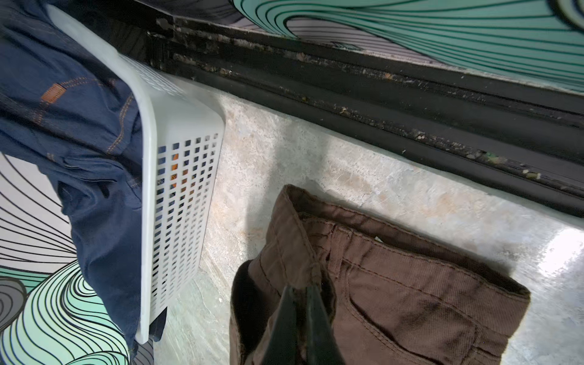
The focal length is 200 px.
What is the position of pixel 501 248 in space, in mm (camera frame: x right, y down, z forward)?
(141, 45, 143)

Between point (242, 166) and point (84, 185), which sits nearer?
point (242, 166)

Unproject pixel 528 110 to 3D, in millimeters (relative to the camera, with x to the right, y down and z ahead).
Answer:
(179, -51, 159)

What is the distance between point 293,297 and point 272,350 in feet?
0.08

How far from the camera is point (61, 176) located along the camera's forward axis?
26.8 cm

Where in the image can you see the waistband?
(284,252)

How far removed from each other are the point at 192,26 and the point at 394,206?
0.39 metres

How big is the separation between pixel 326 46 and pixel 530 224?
0.732ft

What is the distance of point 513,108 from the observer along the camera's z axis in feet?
0.54

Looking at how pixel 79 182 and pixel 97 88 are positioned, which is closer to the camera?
pixel 97 88

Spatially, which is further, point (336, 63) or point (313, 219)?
point (336, 63)

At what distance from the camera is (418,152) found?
17.1cm

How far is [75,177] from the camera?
276 mm

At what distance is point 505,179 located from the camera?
5.82 inches

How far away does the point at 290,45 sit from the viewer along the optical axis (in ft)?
0.81

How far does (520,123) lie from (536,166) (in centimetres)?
3.6

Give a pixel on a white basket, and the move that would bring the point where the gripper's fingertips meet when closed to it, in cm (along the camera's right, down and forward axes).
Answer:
(180, 189), offset (-12.8, -4.1, 12.8)

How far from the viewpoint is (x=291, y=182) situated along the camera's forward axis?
0.740ft

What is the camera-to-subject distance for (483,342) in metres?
0.15
